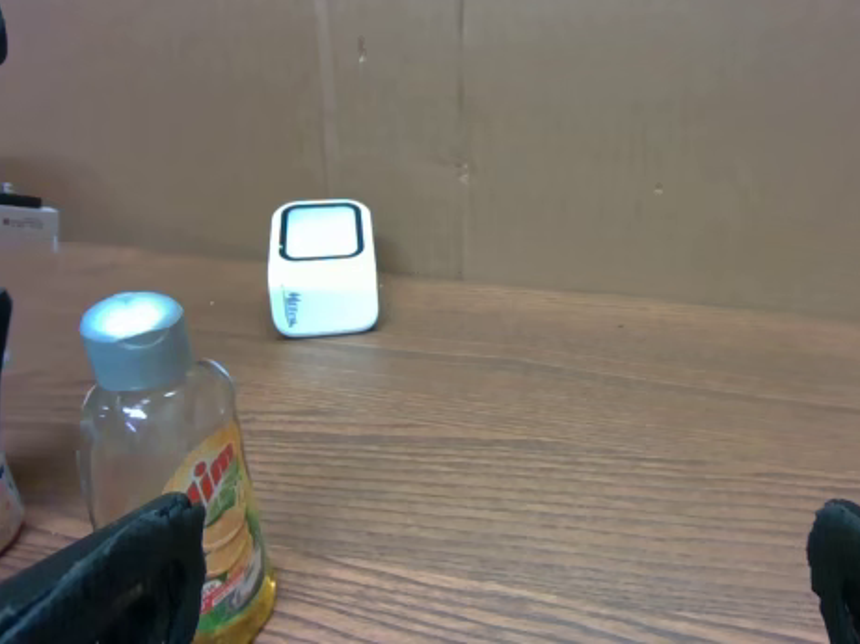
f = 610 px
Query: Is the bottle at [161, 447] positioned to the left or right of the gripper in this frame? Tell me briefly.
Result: With respect to the fingers, the bottle at [161, 447] is located on the left.
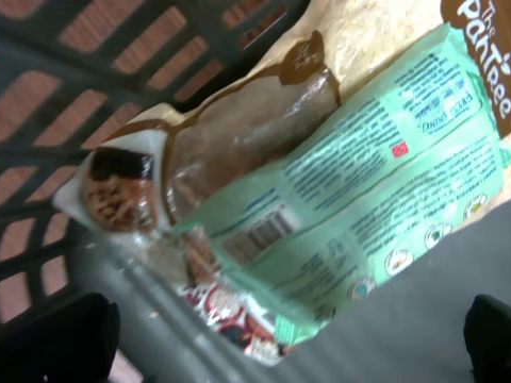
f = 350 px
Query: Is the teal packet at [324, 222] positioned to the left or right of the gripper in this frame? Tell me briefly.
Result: With respect to the fingers, the teal packet at [324, 222] is located on the right.
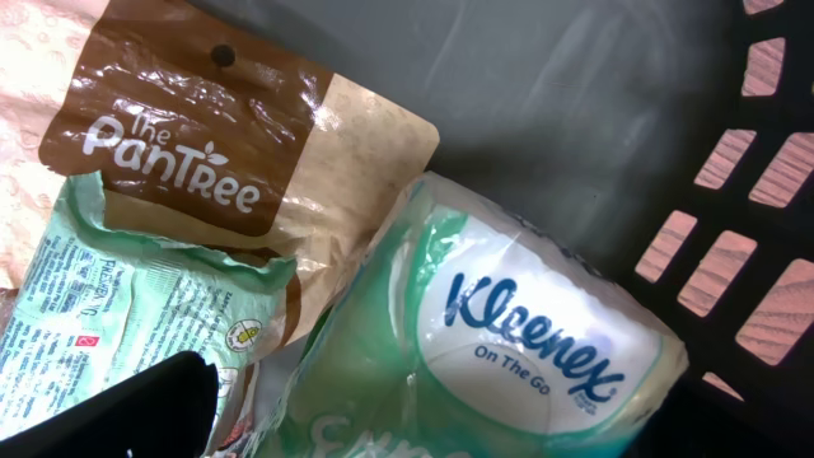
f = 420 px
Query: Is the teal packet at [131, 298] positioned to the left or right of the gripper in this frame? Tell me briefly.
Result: With respect to the fingers, the teal packet at [131, 298] is located on the left.
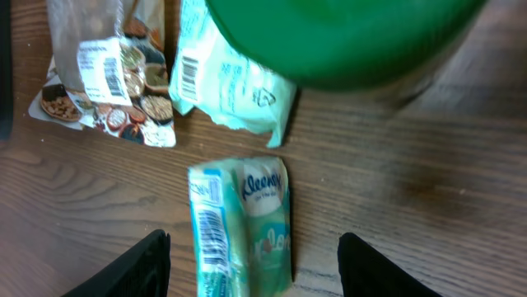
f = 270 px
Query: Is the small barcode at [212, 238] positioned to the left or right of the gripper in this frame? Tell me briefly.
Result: With respect to the fingers, the small barcode at [212, 238] is located on the left.
